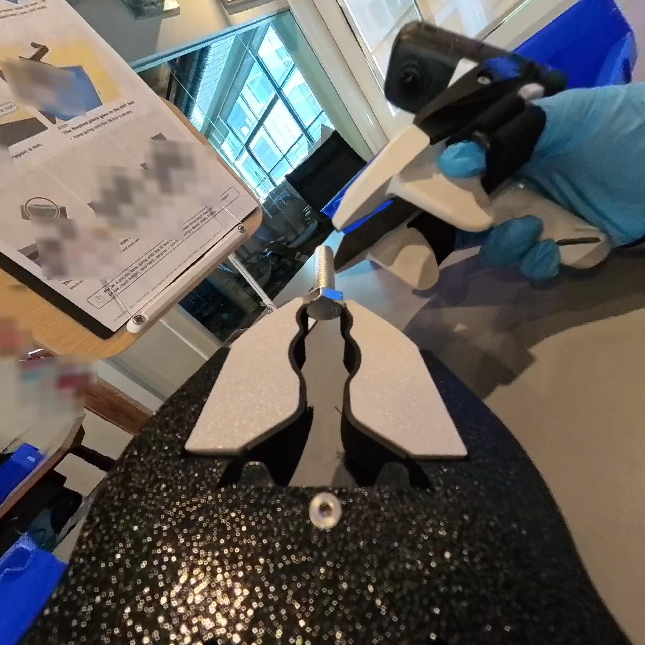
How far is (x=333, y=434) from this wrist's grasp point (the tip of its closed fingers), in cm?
12.1

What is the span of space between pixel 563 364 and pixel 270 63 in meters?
5.680

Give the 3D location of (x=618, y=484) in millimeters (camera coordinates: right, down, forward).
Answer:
(112, 61, 103)

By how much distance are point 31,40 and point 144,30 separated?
122.71 inches

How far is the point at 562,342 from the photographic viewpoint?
0.153 meters

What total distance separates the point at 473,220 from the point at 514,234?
2.09 inches

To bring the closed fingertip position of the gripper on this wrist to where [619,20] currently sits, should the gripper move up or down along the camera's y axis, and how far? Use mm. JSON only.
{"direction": "up", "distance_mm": 283}

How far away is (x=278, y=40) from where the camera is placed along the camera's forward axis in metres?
3.767

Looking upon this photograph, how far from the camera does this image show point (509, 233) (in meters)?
0.152

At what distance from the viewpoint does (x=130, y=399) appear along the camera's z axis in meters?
2.122

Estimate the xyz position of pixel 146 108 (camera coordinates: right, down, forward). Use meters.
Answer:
(-0.245, -0.298, 0.377)

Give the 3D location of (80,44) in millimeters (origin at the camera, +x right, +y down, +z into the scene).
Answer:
(-311, -356, 347)

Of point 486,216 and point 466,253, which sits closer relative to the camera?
point 486,216

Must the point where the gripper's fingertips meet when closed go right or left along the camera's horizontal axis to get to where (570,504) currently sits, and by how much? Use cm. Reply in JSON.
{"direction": "right", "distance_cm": 9.8}

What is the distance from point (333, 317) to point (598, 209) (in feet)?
0.494

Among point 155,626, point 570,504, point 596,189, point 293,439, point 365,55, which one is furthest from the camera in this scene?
point 365,55

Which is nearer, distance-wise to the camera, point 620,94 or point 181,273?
point 620,94

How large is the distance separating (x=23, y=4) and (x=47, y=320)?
0.383 m

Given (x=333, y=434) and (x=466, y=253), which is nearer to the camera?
(x=333, y=434)

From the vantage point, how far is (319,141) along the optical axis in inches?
158.88

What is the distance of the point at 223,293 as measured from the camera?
12.988 feet

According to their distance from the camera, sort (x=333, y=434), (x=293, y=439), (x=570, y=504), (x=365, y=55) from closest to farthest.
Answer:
(x=293, y=439), (x=570, y=504), (x=333, y=434), (x=365, y=55)

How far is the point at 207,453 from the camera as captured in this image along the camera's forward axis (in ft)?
0.206

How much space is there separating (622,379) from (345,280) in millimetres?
339

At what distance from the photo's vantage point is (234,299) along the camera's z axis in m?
3.890

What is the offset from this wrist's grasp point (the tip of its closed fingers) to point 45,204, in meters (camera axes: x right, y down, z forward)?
(-0.315, -0.125, 0.164)

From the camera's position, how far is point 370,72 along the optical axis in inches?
138.28
